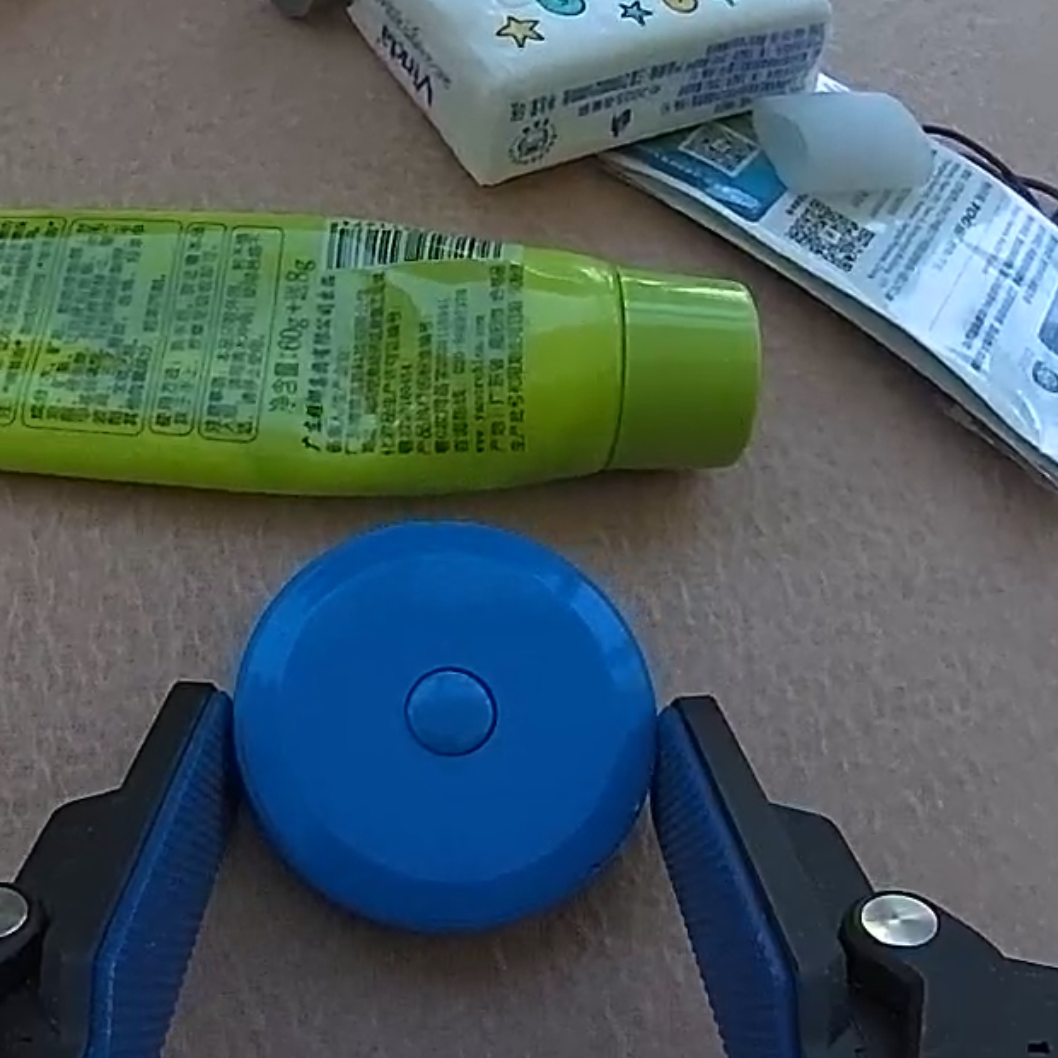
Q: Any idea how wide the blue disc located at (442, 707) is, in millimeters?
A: Something like 48mm.
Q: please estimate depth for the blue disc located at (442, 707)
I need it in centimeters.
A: Close to 11.5cm.
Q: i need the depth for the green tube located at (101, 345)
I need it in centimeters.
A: Its depth is about 13.8cm.
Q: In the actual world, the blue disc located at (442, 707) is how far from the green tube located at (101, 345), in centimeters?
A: 6.8cm
